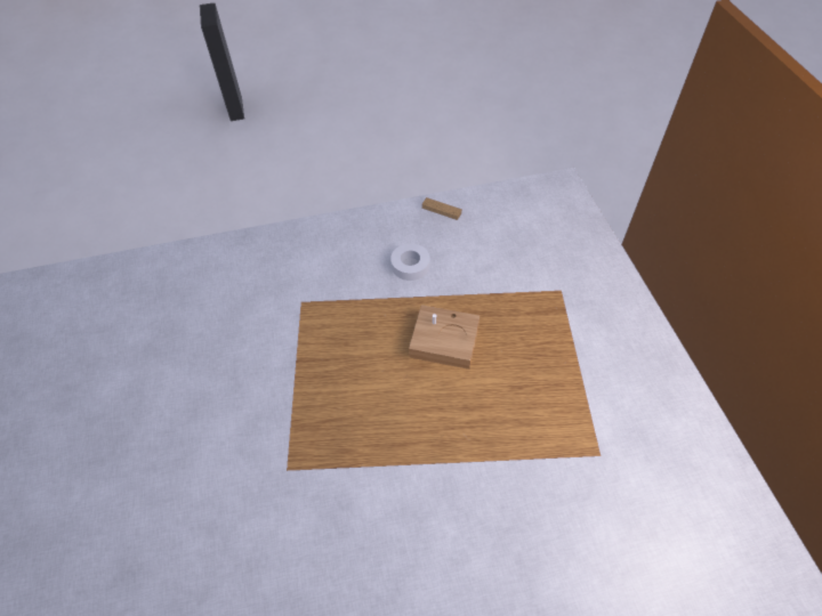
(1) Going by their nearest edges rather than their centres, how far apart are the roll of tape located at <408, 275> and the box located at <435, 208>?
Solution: 94 mm.
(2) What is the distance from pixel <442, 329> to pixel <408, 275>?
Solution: 121 mm.
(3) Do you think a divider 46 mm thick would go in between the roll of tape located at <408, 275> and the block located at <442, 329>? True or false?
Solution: True.
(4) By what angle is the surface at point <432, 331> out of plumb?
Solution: 90 degrees.
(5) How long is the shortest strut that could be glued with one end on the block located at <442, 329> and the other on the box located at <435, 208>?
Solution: 207 mm.
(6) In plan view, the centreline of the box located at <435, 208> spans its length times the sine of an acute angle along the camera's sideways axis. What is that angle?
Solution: 62 degrees.
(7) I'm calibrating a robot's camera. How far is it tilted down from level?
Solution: 54 degrees.
